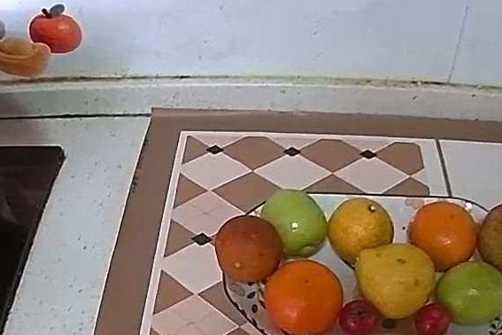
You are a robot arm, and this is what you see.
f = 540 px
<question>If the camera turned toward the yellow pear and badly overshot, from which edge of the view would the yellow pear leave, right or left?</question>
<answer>left</answer>
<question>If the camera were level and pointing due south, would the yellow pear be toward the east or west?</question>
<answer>west</answer>
